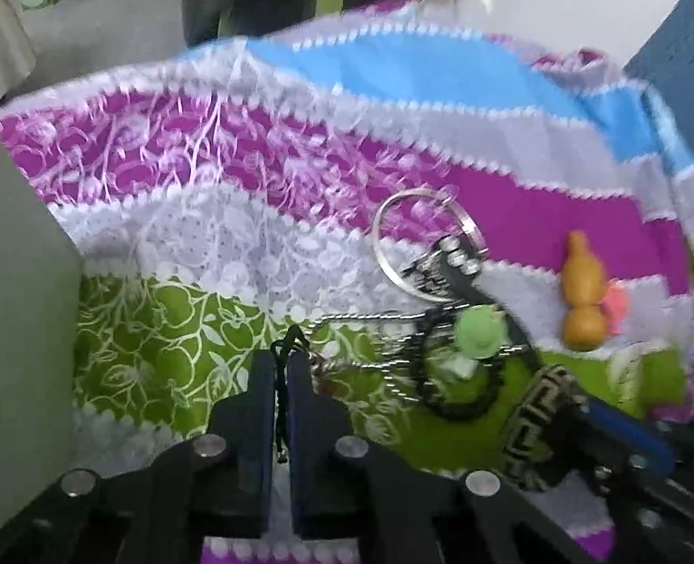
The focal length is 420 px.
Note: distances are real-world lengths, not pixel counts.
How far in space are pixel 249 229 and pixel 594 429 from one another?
0.166 metres

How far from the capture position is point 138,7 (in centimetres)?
89.9

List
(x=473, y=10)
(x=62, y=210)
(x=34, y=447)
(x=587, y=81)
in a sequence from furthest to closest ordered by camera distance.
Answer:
1. (x=473, y=10)
2. (x=587, y=81)
3. (x=62, y=210)
4. (x=34, y=447)

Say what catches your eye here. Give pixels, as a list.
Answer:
- thin black cord (288, 341)

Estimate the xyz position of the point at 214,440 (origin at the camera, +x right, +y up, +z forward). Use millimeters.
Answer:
(-26, -33, 81)

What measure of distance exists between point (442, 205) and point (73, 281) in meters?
0.196

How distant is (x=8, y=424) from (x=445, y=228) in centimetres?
22.1

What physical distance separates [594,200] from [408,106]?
0.492 ft

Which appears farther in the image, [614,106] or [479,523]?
[614,106]

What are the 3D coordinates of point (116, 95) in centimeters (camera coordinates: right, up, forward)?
(-11.7, 9.7, 18.0)

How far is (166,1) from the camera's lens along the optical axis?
0.928 m

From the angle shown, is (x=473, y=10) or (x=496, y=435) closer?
(x=496, y=435)

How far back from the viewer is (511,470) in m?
0.132

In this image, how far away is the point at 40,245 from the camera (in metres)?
0.121

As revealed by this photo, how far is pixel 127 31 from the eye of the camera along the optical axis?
2.776ft

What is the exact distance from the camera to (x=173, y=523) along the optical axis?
5.7cm

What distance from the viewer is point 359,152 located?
0.232 meters

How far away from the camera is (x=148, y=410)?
15.4 cm
